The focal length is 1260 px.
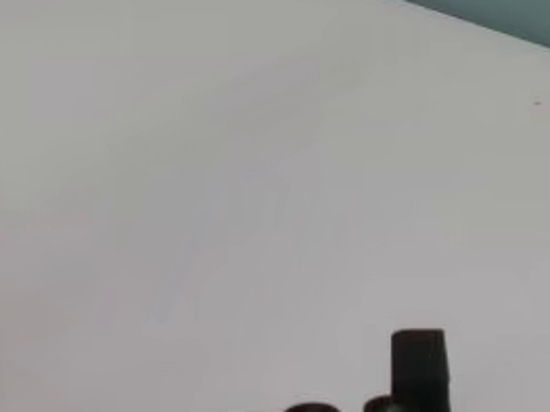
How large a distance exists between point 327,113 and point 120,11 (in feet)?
0.352

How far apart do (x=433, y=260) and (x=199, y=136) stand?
89 mm

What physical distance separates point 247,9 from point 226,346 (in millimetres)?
187

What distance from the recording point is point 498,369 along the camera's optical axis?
257mm

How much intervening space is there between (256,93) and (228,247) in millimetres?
84

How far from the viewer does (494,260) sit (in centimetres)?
29.2

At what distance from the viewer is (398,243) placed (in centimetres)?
30.0

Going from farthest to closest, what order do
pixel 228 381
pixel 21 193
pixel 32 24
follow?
pixel 32 24 > pixel 21 193 > pixel 228 381

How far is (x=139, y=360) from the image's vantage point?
267mm

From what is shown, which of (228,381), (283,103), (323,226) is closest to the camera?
(228,381)

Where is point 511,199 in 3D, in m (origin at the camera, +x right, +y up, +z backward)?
(0.059, 0.002, -0.315)

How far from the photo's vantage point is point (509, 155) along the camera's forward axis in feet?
1.095

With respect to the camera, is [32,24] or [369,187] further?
[32,24]

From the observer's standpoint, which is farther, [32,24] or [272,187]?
[32,24]

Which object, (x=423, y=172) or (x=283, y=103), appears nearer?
(x=423, y=172)

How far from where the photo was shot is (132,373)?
264mm

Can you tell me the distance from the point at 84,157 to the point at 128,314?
2.98 inches

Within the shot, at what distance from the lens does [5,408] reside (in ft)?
0.839

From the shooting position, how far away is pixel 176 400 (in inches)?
10.03

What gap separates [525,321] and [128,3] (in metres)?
0.221

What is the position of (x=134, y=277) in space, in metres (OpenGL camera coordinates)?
(-0.032, -0.016, -0.294)

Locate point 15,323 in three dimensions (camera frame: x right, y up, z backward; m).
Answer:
(-0.056, -0.025, -0.281)

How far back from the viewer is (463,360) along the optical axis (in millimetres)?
261
